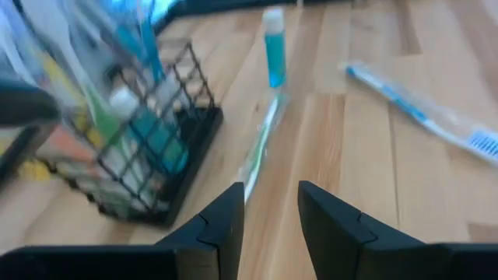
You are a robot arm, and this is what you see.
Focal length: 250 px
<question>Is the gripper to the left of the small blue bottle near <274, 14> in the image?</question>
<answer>Yes.</answer>
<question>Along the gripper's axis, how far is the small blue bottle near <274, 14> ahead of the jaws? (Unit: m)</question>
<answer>0.208 meters.</answer>
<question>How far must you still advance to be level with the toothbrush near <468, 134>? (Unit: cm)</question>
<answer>11.5 centimeters.</answer>
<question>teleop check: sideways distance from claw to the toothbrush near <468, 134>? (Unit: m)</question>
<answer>0.183 meters right.</answer>
